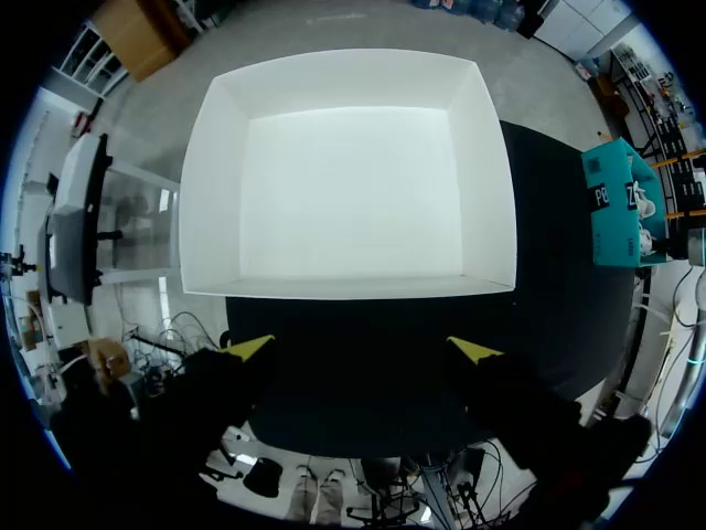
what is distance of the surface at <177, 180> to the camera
Roughly 119.1 centimetres.

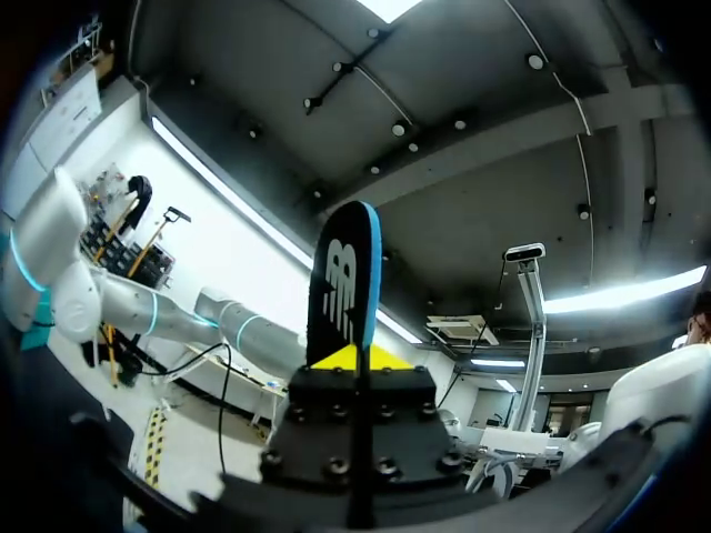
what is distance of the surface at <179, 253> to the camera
Roughly 233.9 centimetres.

